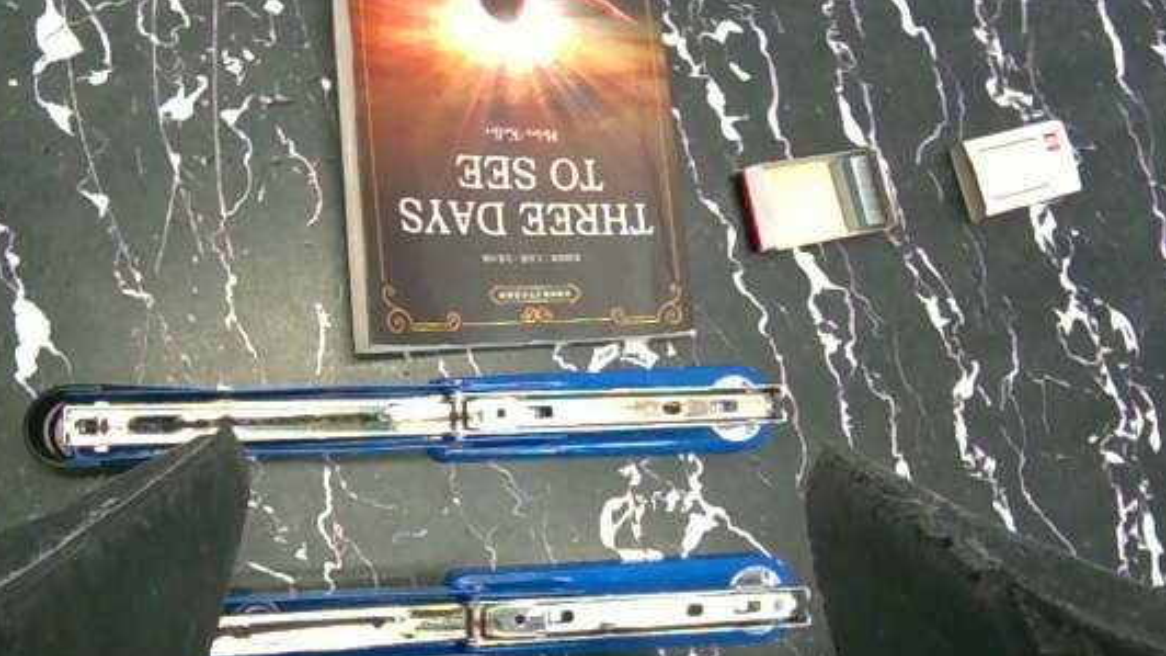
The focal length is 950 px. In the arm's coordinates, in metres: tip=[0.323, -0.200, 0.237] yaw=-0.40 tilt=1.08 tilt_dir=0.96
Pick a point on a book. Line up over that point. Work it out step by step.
Book: at (500, 51)
Going straight down, the gripper lands at: (315, 478)
Offset right in the image ≈ 0.067 m
Offset up in the image ≈ 0.174 m
Image right, in the arm's axes = (cos(yaw), sin(yaw)) = (cos(-0.40), sin(-0.40)) = (0.921, -0.389)
Image up, in the arm's axes = (-sin(yaw), cos(yaw)) = (0.389, 0.921)
Move = offset right × image right + offset up × image up = 0.067 × (0.921, -0.389) + 0.174 × (0.389, 0.921) = (0.129, 0.134) m
Target = tip + move = (0.323, -0.200) + (0.129, 0.134) = (0.452, -0.066) m
Length of the move = √(0.129² + 0.134²) = 0.186 m
Lined up before moving (within 0.02 m)? 0.186 ≥ 0.02, so no
